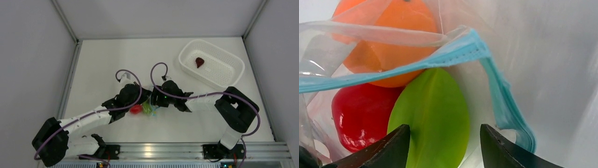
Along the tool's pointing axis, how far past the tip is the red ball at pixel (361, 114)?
1.0 centimeters
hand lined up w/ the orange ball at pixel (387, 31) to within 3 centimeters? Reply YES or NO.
NO
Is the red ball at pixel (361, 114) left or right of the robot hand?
left
